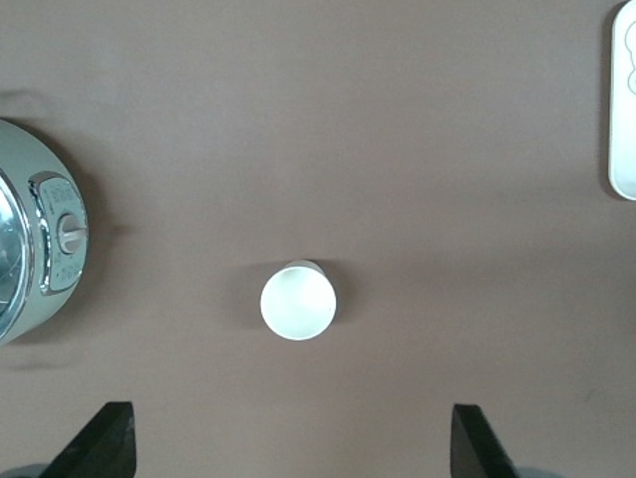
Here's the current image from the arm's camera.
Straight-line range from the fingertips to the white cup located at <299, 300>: 384 millimeters.
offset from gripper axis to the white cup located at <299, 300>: 18 millimeters to the left and 43 millimeters down.
